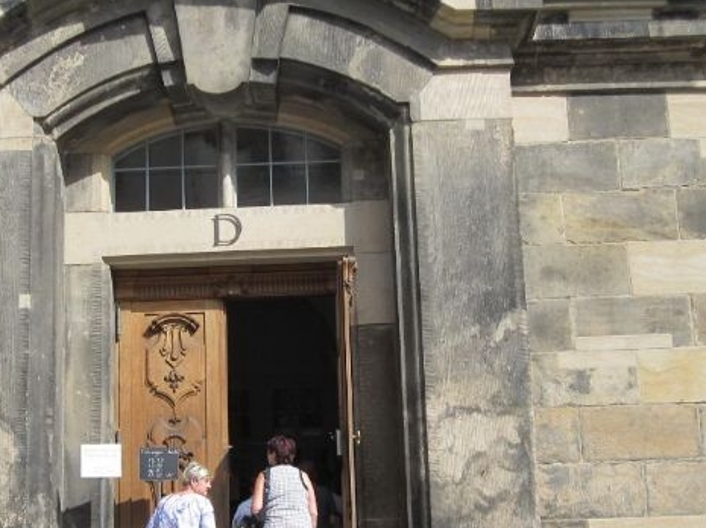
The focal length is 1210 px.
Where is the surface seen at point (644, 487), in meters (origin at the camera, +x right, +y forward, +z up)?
(2.10, 8.74, -1.61)

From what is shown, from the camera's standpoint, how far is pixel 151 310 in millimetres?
9611

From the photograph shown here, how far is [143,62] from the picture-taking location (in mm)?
9214

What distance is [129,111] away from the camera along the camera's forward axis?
31.5 ft

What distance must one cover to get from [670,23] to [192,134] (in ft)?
12.7

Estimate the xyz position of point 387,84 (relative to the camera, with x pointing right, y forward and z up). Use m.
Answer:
(0.26, 9.17, 1.34)

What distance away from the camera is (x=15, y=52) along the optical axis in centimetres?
921

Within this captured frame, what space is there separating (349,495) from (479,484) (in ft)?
3.80

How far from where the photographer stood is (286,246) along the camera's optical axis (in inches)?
373

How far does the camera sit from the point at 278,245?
373 inches

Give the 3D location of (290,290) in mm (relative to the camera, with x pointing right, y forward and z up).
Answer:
(-501, 9709, -214)

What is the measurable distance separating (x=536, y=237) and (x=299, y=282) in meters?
1.92

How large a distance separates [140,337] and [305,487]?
225cm

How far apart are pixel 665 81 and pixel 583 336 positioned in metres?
2.15

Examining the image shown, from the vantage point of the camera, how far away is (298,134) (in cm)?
995

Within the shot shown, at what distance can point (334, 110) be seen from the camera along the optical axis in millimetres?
9645

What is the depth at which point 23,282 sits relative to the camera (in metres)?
8.79

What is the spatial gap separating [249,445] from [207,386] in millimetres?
5676
